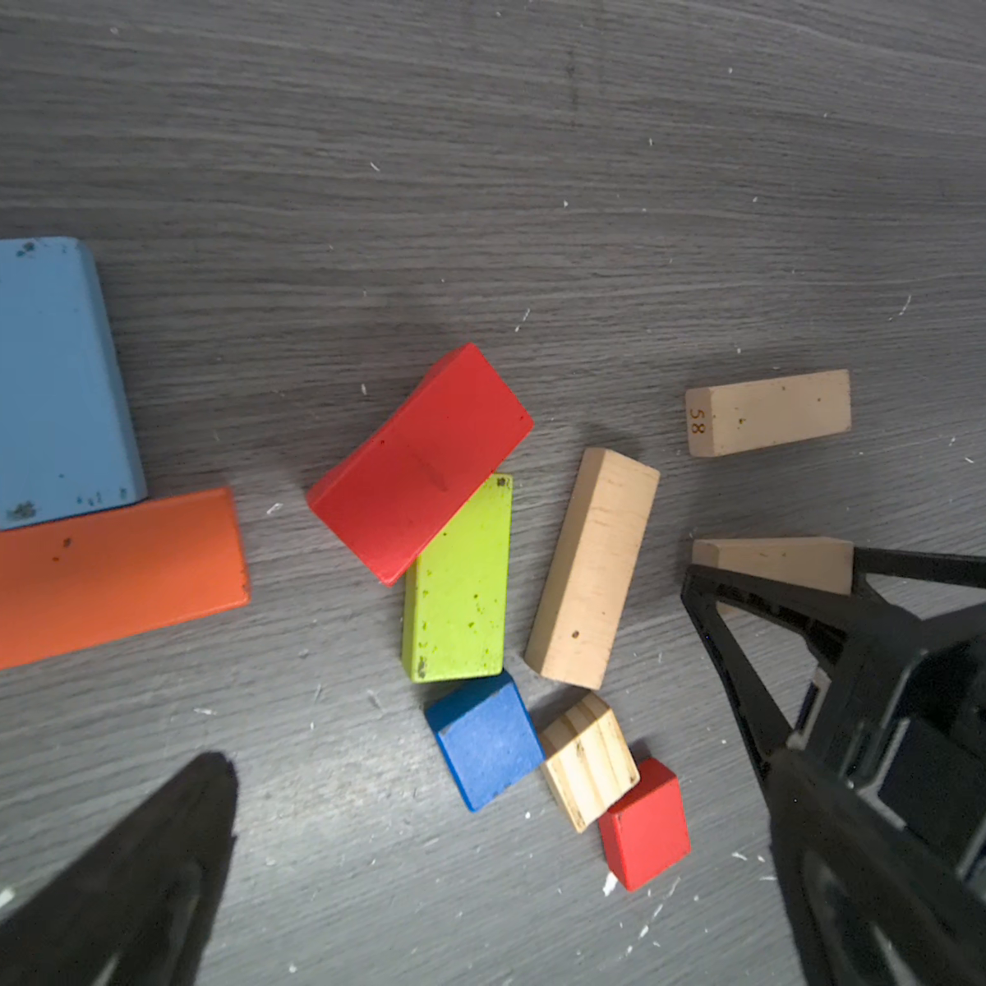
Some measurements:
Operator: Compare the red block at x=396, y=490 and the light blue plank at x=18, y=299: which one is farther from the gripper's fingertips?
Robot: light blue plank
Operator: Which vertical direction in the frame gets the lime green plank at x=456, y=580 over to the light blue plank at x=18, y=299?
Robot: up
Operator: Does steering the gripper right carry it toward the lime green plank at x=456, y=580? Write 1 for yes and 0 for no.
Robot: 0
